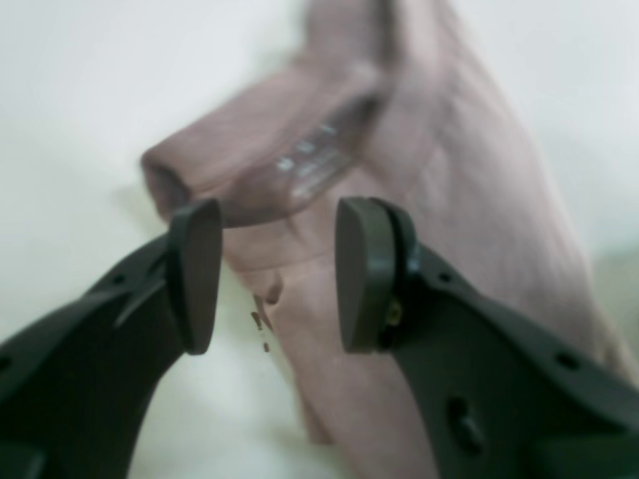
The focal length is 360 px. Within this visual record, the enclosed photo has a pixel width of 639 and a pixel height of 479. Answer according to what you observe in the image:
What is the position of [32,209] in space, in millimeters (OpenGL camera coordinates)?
(-205, 21, -241)

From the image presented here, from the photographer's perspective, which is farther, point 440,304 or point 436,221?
point 436,221

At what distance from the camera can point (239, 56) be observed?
21.1 cm

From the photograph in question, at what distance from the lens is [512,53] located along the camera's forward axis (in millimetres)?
184

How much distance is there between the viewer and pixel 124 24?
0.225 m

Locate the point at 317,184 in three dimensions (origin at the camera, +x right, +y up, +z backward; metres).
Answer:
(-0.001, 0.027, -0.179)

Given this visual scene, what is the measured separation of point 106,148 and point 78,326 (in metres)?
0.213

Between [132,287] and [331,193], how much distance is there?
0.387ft

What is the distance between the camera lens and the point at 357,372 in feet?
0.593

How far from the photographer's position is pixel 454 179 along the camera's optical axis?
0.173m

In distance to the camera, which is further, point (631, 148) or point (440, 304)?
point (631, 148)

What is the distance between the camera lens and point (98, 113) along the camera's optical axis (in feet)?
0.760

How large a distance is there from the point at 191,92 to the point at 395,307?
19.3cm

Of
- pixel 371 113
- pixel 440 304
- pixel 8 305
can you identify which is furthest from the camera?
pixel 8 305

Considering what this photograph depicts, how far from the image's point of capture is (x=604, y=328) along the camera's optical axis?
17.6 cm

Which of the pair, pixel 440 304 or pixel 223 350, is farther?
pixel 223 350

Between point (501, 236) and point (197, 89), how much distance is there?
0.613 ft

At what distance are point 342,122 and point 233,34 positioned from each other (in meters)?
0.097

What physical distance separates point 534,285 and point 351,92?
120 mm

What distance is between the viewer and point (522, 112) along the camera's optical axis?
0.605ft

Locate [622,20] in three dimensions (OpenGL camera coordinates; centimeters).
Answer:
(14.0, 10.2, -17.8)

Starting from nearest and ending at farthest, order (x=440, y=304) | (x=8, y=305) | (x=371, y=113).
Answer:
(x=440, y=304) → (x=371, y=113) → (x=8, y=305)

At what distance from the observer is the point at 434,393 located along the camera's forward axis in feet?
0.268
